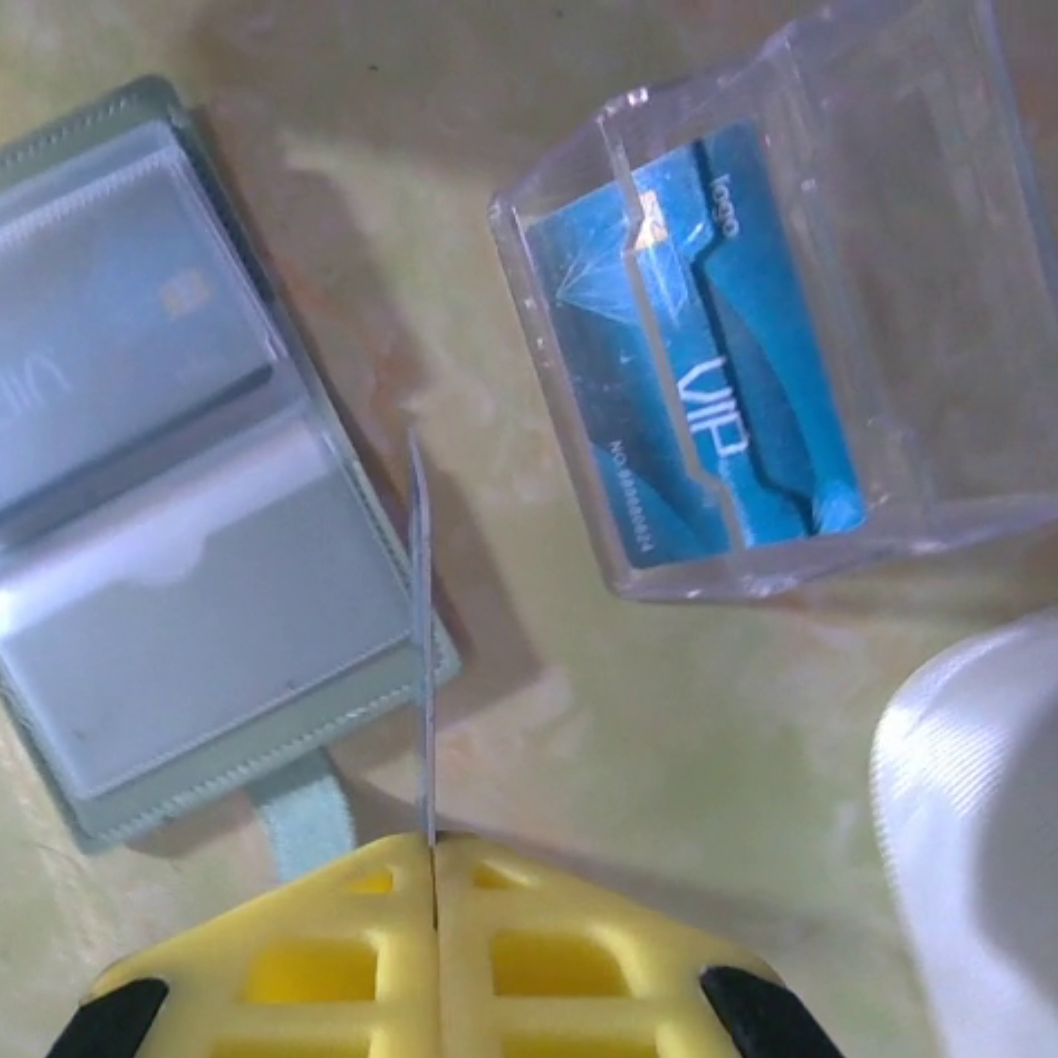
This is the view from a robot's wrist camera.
range to the card holder at pixel (65,369) ... 198 mm.
range to the blue credit card at pixel (670,289) ... 186 mm.
the blue credit card at pixel (670,289) real width ... 56 mm.
